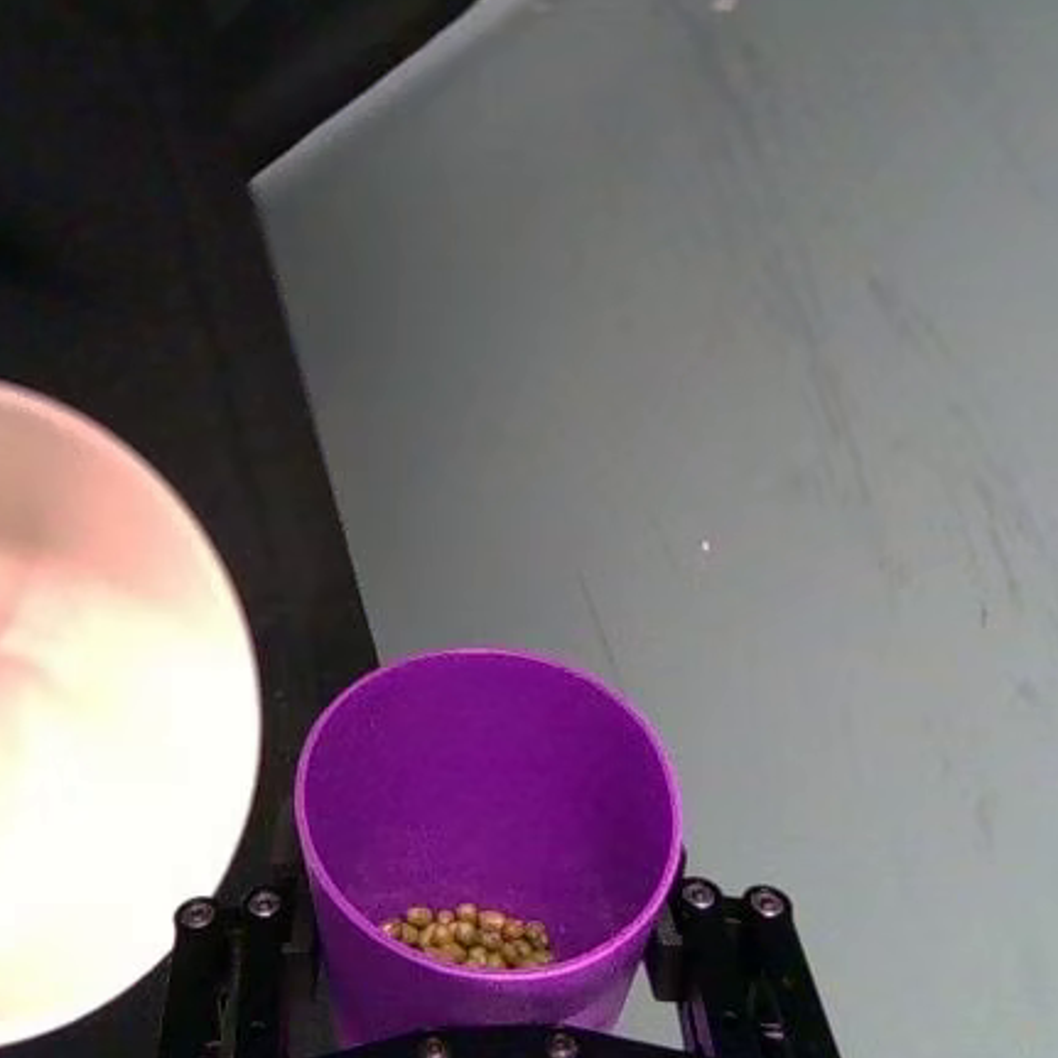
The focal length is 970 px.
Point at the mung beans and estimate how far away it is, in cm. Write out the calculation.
Location: (470, 936)
Endpoints: (397, 920), (550, 954)
Apparent size = √((550 - 397)² + (954 - 920)²) = 157 px
Real size ≈ 2.6 cm
Distance from the camera = focal length × real size / apparent size = 970 × 2.6 / 157 = 16.1 cm
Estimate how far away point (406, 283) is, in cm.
79.6
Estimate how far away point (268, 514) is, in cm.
38.5
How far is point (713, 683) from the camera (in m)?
0.630
